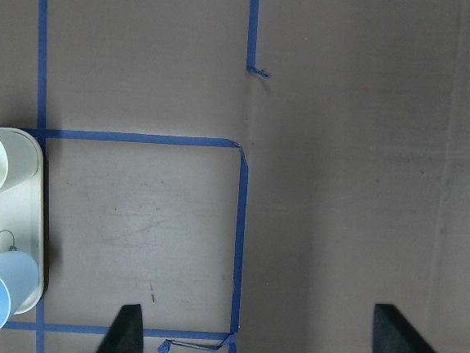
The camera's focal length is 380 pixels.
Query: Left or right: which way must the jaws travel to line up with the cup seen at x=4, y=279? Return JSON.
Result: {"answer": "left"}
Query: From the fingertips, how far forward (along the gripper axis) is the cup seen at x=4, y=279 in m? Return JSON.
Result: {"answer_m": 0.211}
